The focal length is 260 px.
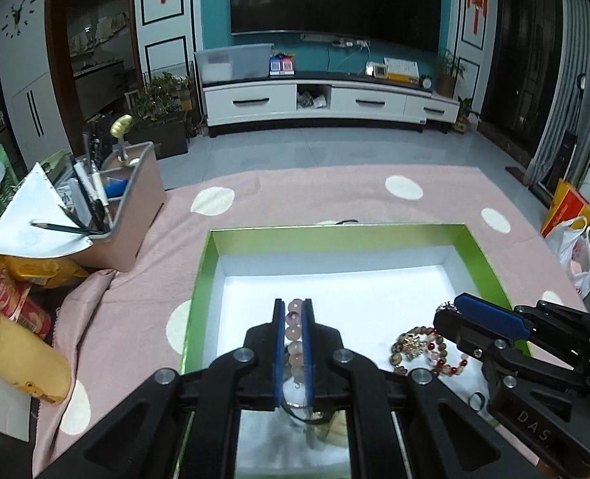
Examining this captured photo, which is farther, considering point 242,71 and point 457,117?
point 457,117

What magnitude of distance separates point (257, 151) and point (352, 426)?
1.547 m

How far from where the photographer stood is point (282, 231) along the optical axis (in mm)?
233

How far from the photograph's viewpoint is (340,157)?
1.428 m

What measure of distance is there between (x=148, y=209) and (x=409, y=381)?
37.6 centimetres

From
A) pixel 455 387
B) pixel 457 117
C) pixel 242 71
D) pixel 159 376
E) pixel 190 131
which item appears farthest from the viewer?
pixel 457 117

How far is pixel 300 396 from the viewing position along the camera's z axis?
18.9 cm

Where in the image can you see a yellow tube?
(21, 351)

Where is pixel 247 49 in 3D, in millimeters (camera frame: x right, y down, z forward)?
(-284, -1167, 1221)

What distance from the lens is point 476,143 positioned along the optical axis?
1882 millimetres

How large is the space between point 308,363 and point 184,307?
21.5 centimetres

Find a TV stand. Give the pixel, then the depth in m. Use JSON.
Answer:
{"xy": [333, 99], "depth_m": 1.550}

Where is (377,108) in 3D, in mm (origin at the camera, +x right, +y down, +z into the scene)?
(606, -962, 1631)

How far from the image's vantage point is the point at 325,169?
43.5 centimetres

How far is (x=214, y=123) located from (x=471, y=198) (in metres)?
1.590

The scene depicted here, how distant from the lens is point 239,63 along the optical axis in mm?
1302

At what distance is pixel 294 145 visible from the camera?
1517 mm

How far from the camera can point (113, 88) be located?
2250mm

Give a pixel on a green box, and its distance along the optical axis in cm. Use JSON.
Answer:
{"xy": [204, 269], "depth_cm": 20.3}

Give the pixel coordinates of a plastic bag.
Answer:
(577, 252)

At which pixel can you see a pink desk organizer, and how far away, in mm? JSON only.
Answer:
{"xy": [133, 211], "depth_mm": 287}

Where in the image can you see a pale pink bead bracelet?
[294, 335]

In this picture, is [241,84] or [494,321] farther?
[241,84]
